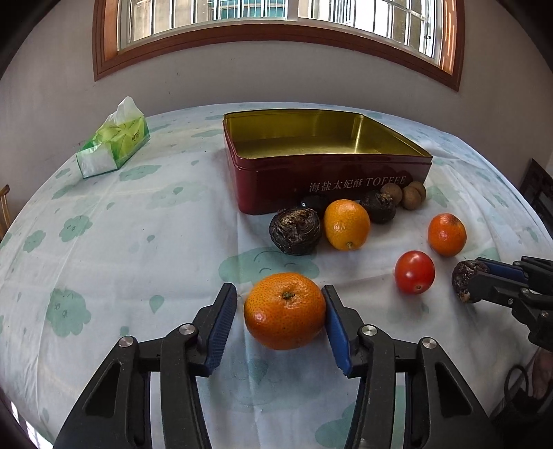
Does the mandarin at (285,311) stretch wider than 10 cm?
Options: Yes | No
No
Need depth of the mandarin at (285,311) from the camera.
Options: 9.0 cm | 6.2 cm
9.0 cm
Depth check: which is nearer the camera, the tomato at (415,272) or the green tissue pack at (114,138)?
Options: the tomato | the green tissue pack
the tomato
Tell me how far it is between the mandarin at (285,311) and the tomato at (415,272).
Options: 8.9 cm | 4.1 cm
8.9 cm
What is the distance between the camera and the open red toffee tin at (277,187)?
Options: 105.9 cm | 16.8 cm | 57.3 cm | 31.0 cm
16.8 cm
